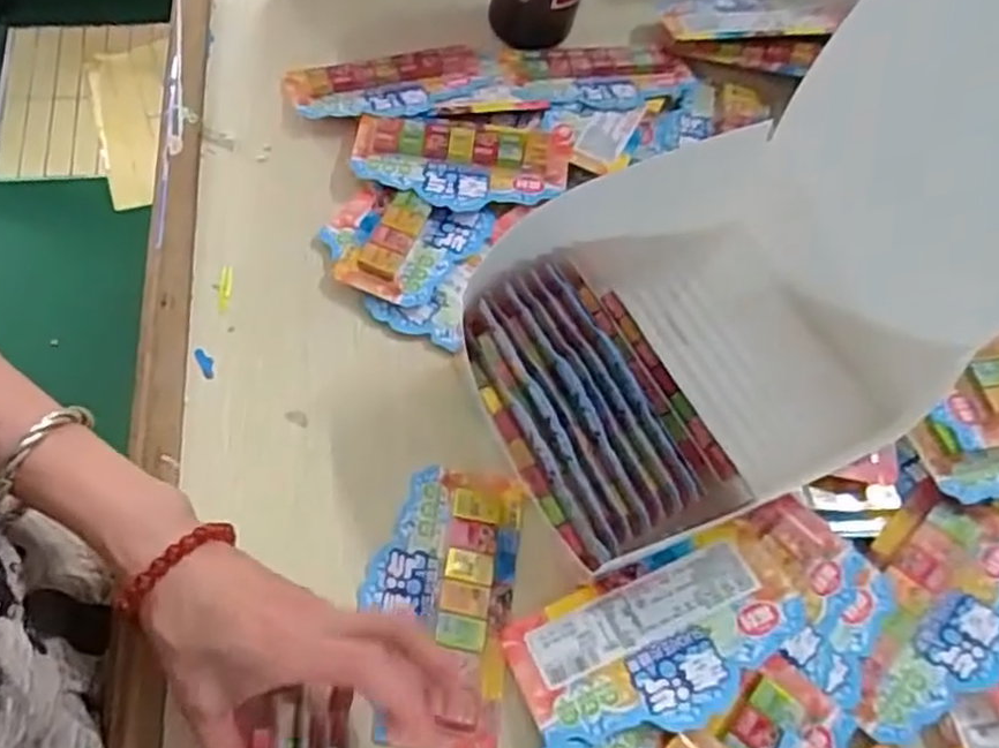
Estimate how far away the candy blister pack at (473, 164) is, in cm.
55.4
